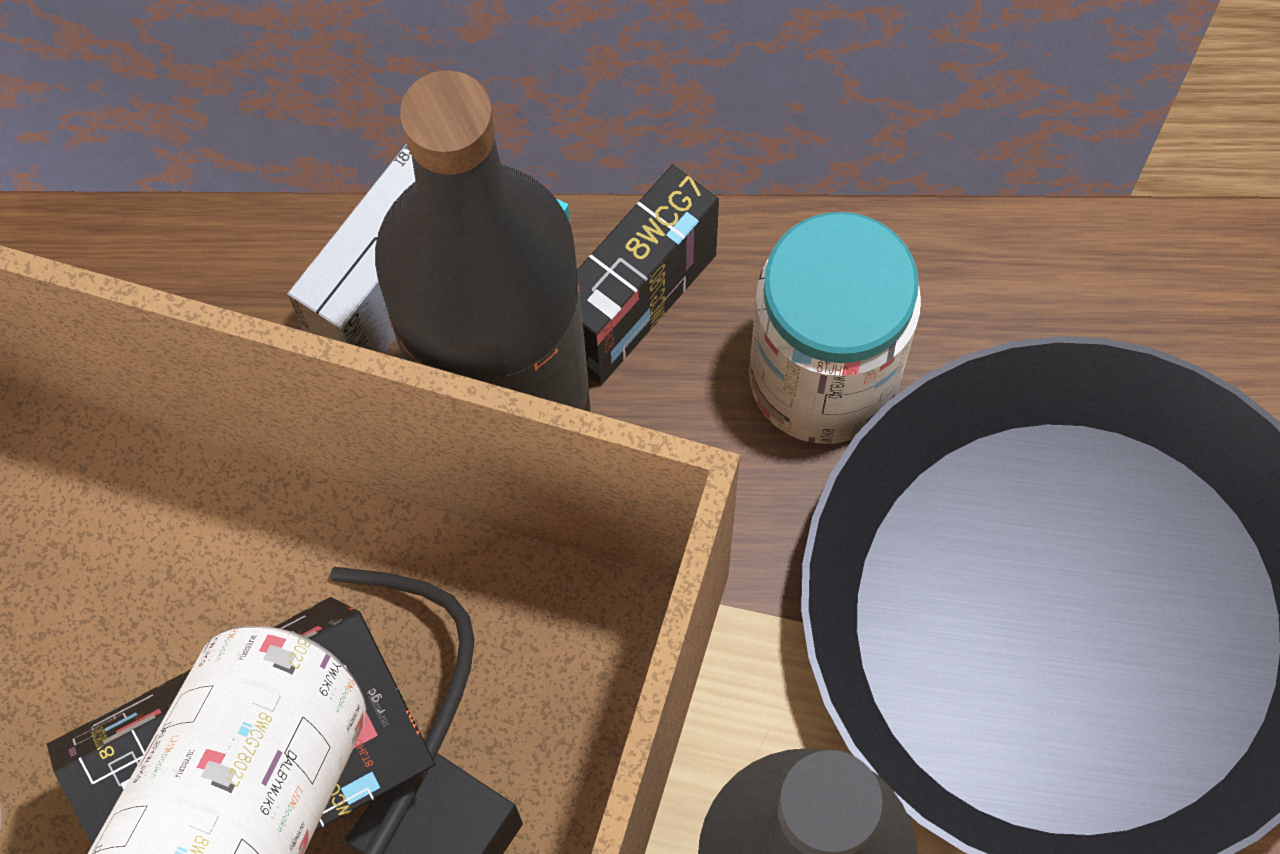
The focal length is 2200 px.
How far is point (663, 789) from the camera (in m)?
0.945
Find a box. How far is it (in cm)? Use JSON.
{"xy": [644, 268], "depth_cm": 96.3}
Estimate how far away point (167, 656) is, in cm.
97.0
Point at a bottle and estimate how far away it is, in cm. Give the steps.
Pixel: (479, 255)
Edge pixels: (375, 255), (572, 235)
Size in pixels = √((572 - 375)² + (255 - 235)²) = 198 px
True size ≈ 7.4 cm
Distance from the camera = focal length · true size / size in pixels = 2200 · 7.4 / 198 = 82.2 cm
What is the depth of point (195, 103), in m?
1.596
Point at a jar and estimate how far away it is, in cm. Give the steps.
Pixel: (832, 326)
Edge pixels: (754, 320), (913, 335)
Size in pixels = √((913 - 754)² + (335 - 320)²) = 160 px
True size ≈ 6.6 cm
Distance from the camera = focal length · true size / size in pixels = 2200 · 6.6 / 160 = 90.8 cm
